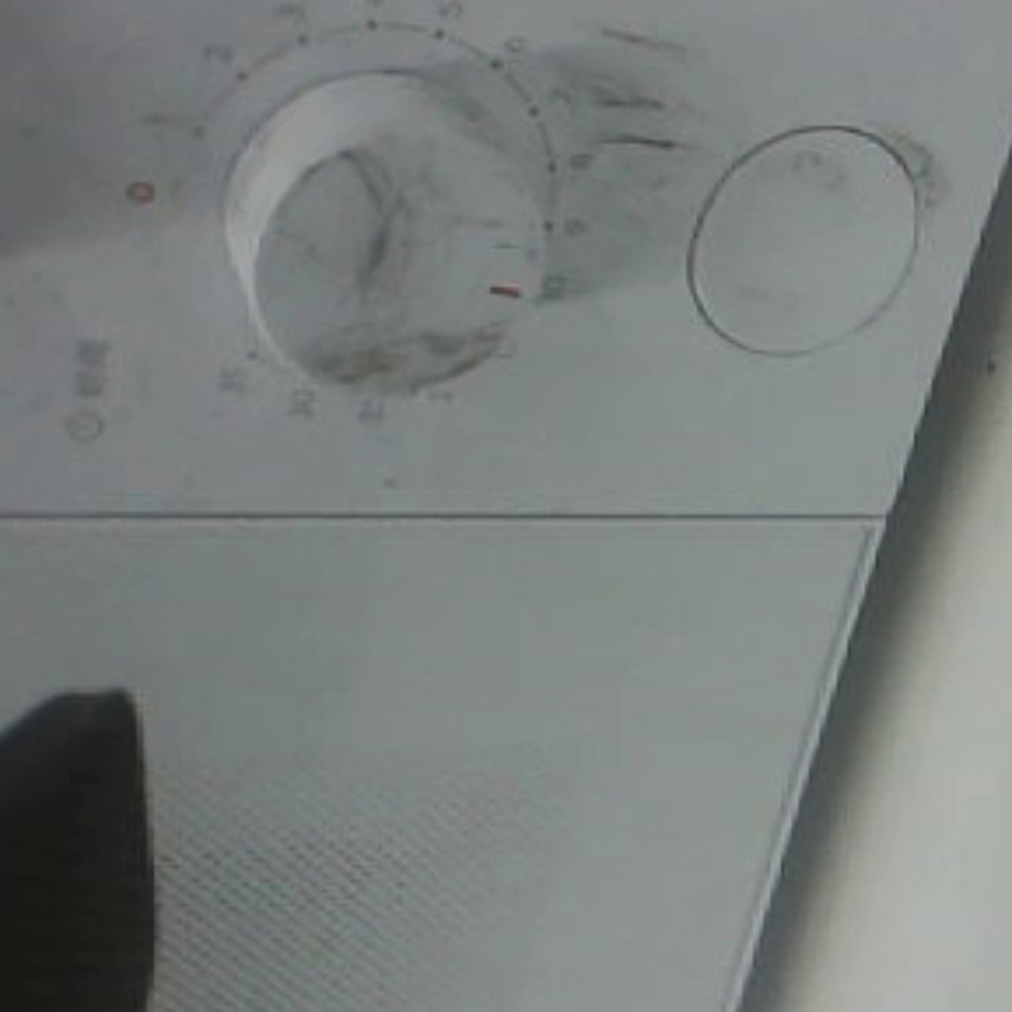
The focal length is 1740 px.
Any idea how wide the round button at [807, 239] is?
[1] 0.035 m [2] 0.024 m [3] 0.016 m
[1]
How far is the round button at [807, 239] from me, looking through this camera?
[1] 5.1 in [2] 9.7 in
[2]
